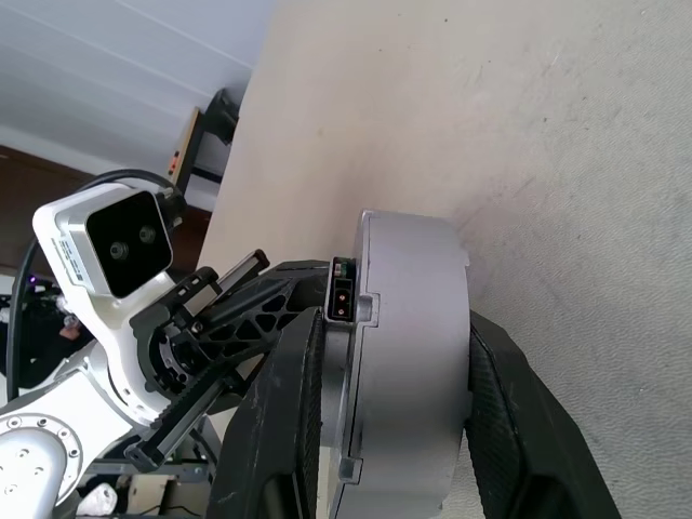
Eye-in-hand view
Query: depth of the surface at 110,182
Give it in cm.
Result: About 18 centimeters.
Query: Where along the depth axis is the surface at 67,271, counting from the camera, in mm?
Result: About 160 millimeters.
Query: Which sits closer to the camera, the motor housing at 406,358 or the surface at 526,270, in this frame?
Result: The motor housing at 406,358.
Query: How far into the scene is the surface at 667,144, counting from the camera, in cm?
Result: About 10 centimeters.
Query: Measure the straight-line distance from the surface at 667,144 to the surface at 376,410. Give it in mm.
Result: About 95 millimeters.
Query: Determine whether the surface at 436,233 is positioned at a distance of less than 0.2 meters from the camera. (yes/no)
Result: Yes.
